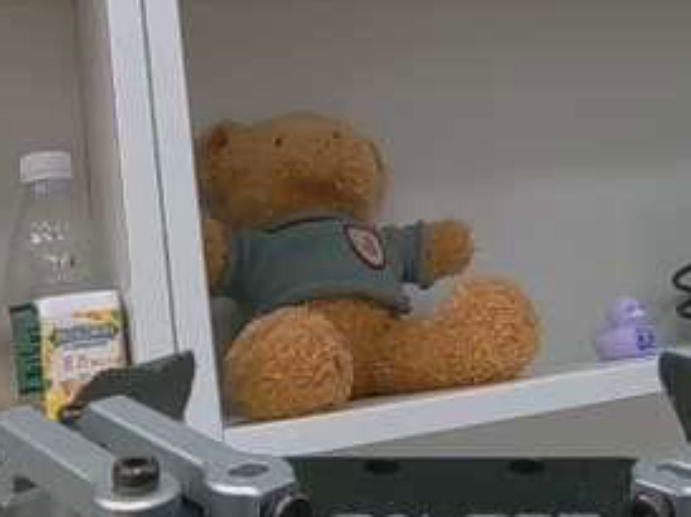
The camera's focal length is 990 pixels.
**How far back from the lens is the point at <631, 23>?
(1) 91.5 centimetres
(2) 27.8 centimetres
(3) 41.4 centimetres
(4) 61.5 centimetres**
(1) 91.5 centimetres

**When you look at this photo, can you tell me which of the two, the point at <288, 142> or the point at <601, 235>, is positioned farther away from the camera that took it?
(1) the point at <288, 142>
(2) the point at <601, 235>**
(2) the point at <601, 235>

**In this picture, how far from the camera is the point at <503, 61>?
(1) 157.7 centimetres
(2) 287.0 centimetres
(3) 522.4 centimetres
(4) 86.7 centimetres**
(4) 86.7 centimetres

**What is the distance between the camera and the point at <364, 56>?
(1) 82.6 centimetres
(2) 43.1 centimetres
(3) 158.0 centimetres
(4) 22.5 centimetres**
(1) 82.6 centimetres

